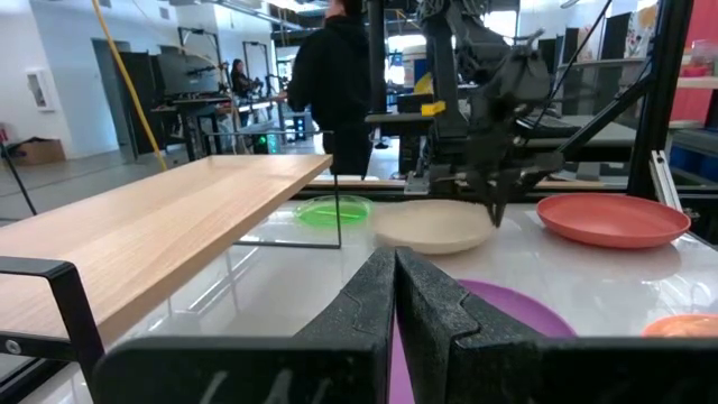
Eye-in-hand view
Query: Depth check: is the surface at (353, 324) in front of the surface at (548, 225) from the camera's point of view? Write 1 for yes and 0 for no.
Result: 1
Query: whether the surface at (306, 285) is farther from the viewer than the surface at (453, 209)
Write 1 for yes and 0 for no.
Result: 0
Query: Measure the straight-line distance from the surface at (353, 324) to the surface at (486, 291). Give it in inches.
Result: 14.6
